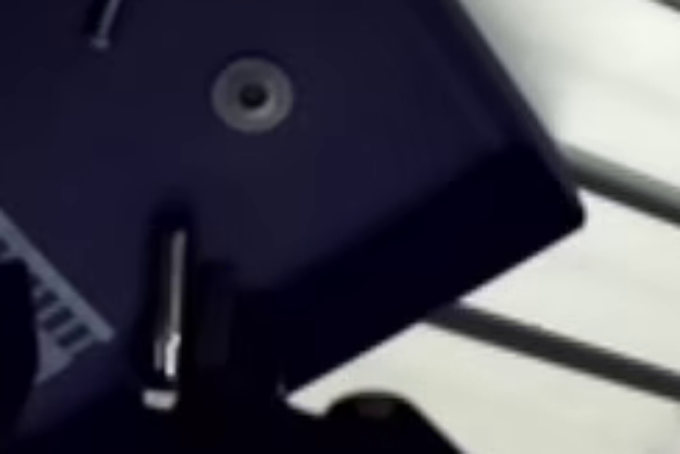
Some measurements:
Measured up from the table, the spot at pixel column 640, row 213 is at 0.0 centimeters.
